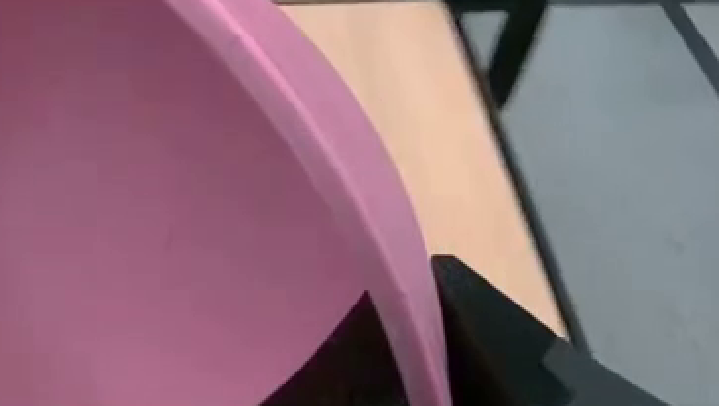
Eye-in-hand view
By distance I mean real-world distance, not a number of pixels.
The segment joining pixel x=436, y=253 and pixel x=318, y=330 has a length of 212 millimeters.
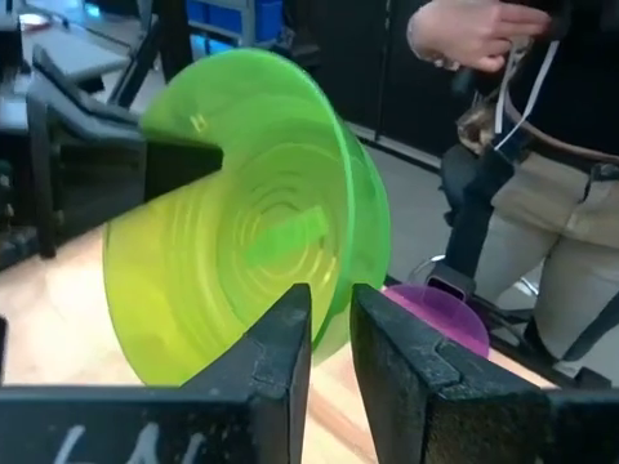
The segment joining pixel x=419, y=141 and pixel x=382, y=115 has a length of 264 millimeters.
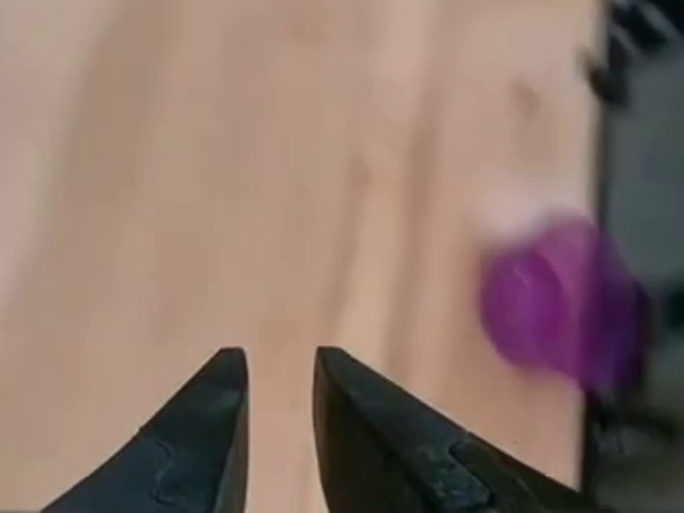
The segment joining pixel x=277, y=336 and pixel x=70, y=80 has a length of 190 millimeters.
